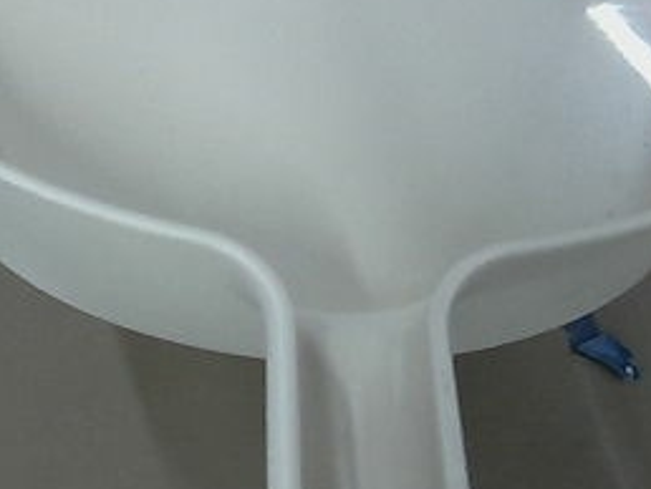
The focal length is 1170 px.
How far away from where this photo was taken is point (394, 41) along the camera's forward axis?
0.999ft

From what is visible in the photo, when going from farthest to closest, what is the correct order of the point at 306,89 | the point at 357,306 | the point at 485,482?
1. the point at 485,482
2. the point at 306,89
3. the point at 357,306

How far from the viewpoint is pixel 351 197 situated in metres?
0.287

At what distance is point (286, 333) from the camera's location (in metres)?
0.179

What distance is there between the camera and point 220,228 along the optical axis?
0.282 metres

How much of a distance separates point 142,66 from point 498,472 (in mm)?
160

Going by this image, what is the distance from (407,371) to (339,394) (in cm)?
1.1

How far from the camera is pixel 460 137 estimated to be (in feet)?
0.965

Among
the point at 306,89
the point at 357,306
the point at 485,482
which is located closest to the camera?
the point at 357,306

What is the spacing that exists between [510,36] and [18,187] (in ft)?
0.504

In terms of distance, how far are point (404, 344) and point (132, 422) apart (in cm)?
17.5

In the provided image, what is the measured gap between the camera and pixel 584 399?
14.15 inches

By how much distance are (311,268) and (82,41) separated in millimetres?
83

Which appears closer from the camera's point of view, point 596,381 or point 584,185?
point 584,185

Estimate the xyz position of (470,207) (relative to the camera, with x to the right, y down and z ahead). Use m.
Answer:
(0.035, -0.009, 0.286)

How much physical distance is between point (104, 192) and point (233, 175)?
32mm

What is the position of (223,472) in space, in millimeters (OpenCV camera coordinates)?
(-30, 68, 343)

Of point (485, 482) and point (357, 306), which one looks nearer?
point (357, 306)

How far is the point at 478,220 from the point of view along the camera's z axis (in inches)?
11.21

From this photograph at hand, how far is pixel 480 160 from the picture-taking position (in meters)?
0.292

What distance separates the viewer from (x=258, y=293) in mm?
189

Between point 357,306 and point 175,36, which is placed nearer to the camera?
point 357,306

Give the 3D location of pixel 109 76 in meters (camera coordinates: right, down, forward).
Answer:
(-0.054, -0.042, 0.293)
